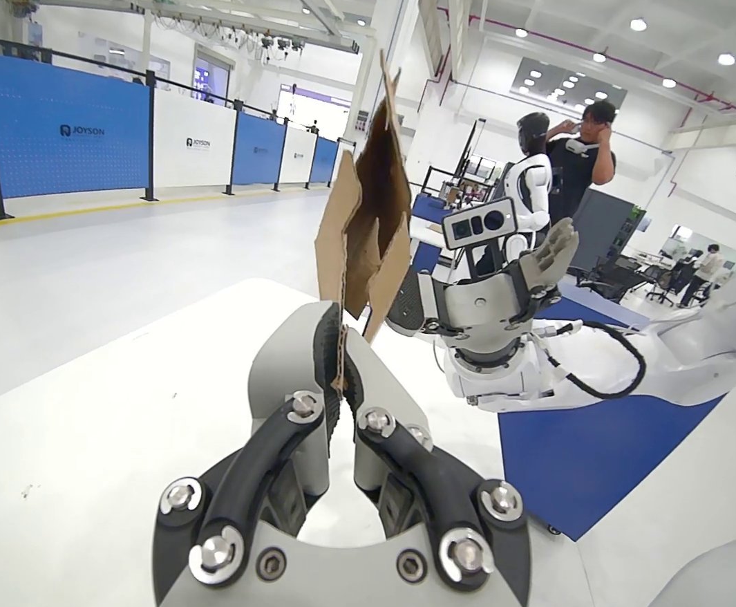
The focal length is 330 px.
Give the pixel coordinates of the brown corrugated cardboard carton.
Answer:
(379, 188)

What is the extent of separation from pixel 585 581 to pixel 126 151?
4170 mm

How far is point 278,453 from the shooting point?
0.242 ft

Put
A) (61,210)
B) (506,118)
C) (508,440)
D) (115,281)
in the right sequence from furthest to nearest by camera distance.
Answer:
(506,118)
(61,210)
(115,281)
(508,440)

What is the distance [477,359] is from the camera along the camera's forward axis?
0.322 meters

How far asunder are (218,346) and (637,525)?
1.851 m

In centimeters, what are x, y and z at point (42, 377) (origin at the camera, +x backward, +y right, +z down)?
(-35.3, -40.1, 8.8)

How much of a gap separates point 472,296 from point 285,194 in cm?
569.8

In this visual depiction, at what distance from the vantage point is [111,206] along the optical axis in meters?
2.859

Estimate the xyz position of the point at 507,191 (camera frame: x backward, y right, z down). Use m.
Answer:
(-2.322, 0.923, -0.737)

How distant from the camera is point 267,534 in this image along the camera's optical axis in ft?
0.190

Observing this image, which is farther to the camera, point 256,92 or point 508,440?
point 256,92

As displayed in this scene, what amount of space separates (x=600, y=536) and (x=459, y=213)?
158.7 cm

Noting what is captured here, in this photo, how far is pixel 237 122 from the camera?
4.119 m

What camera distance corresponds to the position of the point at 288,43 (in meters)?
6.223

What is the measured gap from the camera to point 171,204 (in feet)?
11.113

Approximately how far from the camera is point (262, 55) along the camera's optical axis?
617.3cm

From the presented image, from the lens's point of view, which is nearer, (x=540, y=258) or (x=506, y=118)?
(x=540, y=258)
